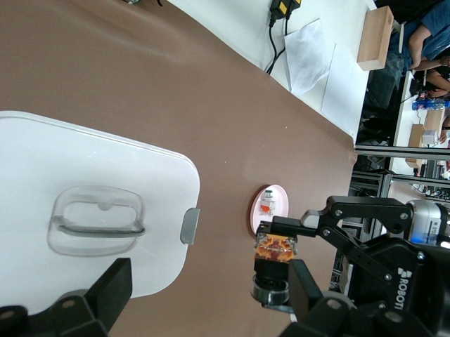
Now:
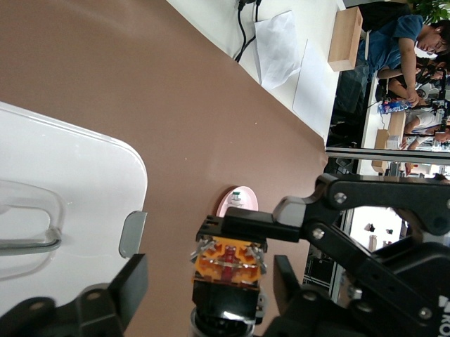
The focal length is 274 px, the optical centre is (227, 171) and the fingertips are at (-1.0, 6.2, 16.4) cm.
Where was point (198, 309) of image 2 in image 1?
[257, 275]
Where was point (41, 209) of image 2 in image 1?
[130, 206]
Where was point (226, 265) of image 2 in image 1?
[273, 249]
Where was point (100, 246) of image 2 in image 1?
[168, 234]
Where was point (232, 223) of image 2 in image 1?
[277, 226]
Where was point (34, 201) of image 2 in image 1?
[125, 201]
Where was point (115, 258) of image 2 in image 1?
[178, 243]
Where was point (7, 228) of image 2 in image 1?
[111, 219]
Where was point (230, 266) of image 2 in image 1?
[276, 250]
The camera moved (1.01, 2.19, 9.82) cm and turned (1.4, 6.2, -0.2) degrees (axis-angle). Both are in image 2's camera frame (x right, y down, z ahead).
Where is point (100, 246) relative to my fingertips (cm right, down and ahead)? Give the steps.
Same point in image 1: (168, 234)
Lens distortion: small
Without the rotation = (168, 234) rotated by (-1.4, -6.2, 0.2) degrees = (135, 243)
Shift in x = 135 - 100 = 35 px
Pixels from centre = 135 - 227 = -92 px
Depth = (focal length × move right - pixels from centre × move ahead) / shift = (274 × 1.01 - (-92) × 9.82) / 35 = (276.74 - (-903.44)) / 35 = 1180.18 / 35 = 33.7 cm
Right of the camera ≈ -15.8 cm
Down from the camera ≈ 9.4 cm
Offset = (right, down, depth) - fingertips = (-15.8, 9.4, 33.7) - (-1.0, 6.2, 16.4) = (-14.8, 3.2, 17.3) cm
Between the fingers? no
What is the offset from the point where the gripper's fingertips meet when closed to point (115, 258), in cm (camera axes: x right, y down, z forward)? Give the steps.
Same point in image 1: (178, 243)
Lens distortion: small
Without the rotation = (178, 243) rotated by (-1.4, -6.2, 0.2) degrees = (146, 252)
Shift in x = 146 - 115 = 31 px
Pixels from centre = 146 - 227 = -81 px
Depth = (focal length × move right - pixels from centre × move ahead) / shift = (274 × 1.01 - (-81) × 9.82) / 31 = (276.74 - (-795.42)) / 31 = 1072.16 / 31 = 34.6 cm
Right of the camera ≈ -14.2 cm
Down from the camera ≈ 11.1 cm
Offset = (right, down, depth) - fingertips = (-14.2, 11.1, 34.6) - (-1.0, 6.2, 16.4) = (-13.2, 4.9, 18.2) cm
Between the fingers? no
